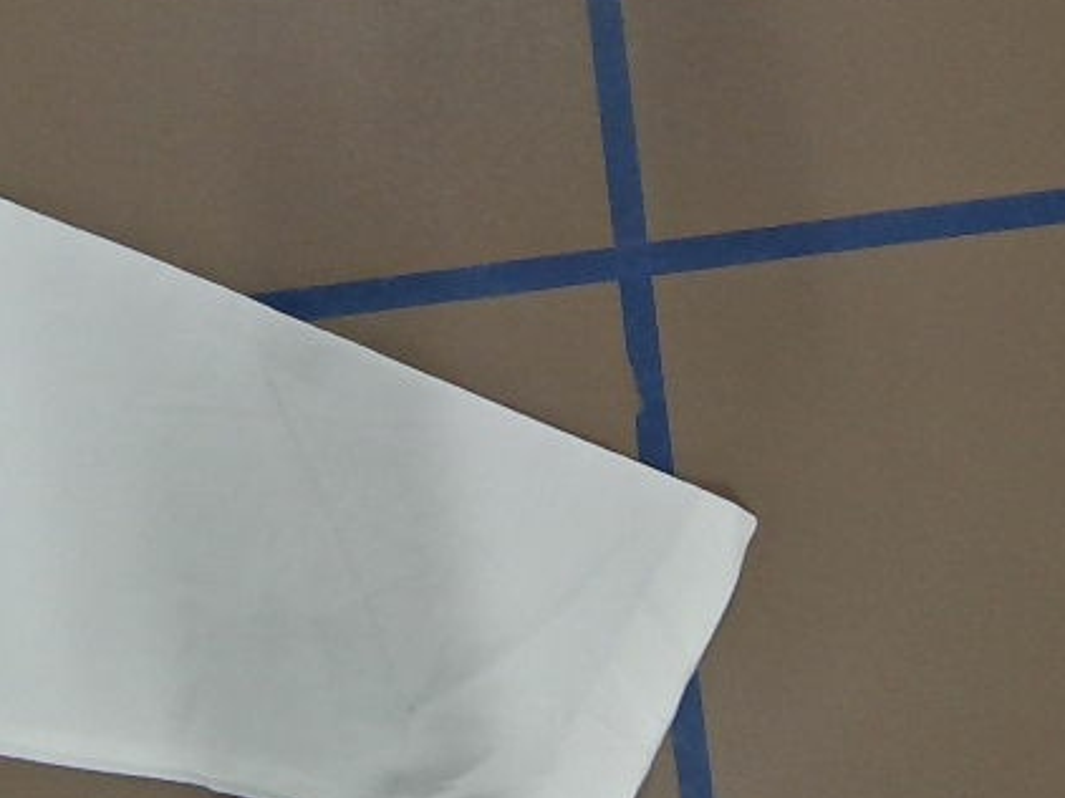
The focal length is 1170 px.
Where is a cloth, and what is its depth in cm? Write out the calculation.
Position in the image: (29, 496)
Endpoints: (36, 759), (219, 289)
Apparent size = √((219 - 36)² + (759 - 289)²) = 504 px
Actual size ≈ 15.6 cm
Depth = focal length · actual size / apparent size = 1170 · 15.6 / 504 = 36.2 cm
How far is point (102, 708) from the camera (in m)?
0.360
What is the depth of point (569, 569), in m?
0.349
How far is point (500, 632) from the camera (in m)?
0.351
